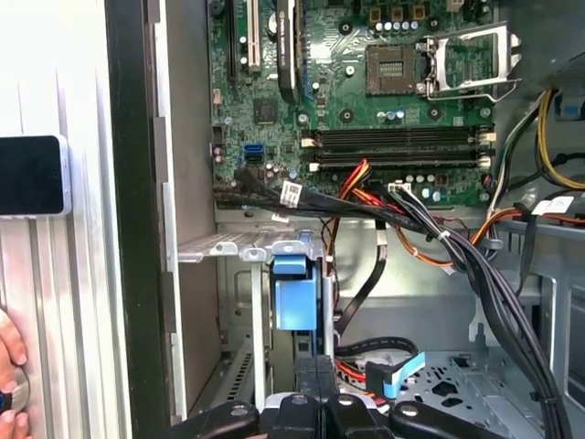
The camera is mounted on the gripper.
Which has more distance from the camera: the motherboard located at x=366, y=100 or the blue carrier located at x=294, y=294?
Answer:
The motherboard
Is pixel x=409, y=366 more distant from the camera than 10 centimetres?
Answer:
Yes
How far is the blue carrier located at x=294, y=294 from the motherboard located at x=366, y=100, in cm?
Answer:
About 20.1 centimetres
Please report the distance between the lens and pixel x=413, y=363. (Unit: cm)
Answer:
About 17.5 centimetres
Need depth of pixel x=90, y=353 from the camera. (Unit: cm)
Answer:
About 37.0 centimetres
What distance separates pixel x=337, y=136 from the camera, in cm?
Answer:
About 31.2 centimetres
